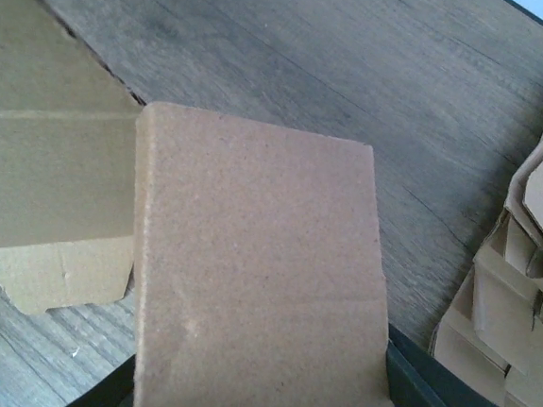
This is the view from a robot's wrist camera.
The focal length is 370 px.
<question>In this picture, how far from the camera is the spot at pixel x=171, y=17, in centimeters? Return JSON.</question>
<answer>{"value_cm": 32.7}</answer>
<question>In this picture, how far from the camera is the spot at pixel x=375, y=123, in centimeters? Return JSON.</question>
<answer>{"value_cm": 31.4}</answer>
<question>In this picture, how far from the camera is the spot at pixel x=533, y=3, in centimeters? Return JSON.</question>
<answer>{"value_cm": 40.9}</answer>
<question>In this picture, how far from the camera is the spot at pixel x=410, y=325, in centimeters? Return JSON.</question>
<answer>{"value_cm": 25.8}</answer>
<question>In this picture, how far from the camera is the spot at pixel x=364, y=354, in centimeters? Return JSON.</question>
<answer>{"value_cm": 7.9}</answer>
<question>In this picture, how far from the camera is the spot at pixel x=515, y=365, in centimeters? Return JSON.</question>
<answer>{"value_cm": 22.8}</answer>
